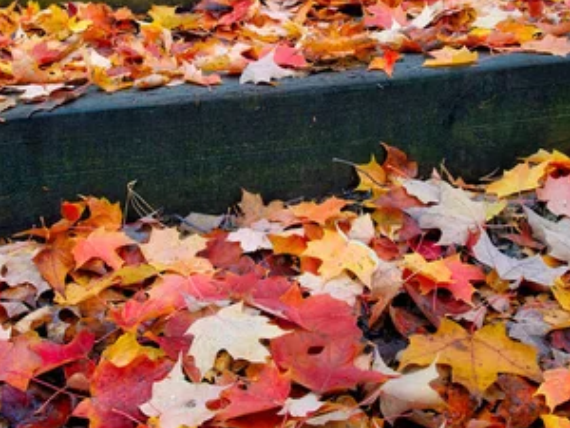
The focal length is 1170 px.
Question: depth of the maple leaf located at (472, 354)
(A) 177 cm
(B) 100 cm
Answer: B

Question: depth of the wooden plank located at (272, 136)
(A) 267 cm
(B) 122 cm
Answer: B

Question: depth of the surface at (569, 109)
(A) 181 cm
(B) 126 cm
(C) 260 cm
(D) 88 cm
Answer: B

Question: depth of the surface at (312, 246)
(A) 25 cm
(B) 53 cm
(C) 114 cm
Answer: C

